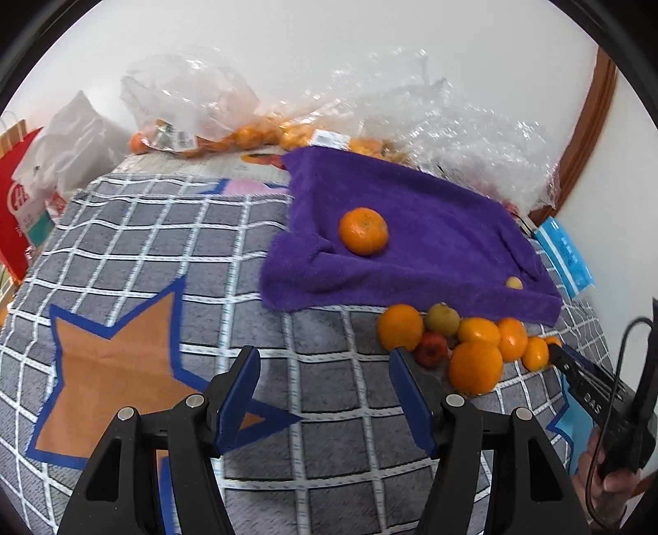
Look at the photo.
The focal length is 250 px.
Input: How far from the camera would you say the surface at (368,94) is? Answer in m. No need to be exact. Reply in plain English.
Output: It's about 0.30 m away.
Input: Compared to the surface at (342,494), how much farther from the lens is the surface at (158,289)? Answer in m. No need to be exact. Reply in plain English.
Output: Just about 0.06 m.
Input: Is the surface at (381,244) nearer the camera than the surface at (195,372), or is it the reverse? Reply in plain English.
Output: Closer: the surface at (195,372)
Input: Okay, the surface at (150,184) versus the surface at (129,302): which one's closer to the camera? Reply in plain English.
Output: The nearer one is the surface at (129,302).
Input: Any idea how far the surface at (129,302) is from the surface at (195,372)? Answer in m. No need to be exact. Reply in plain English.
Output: 0.08 m
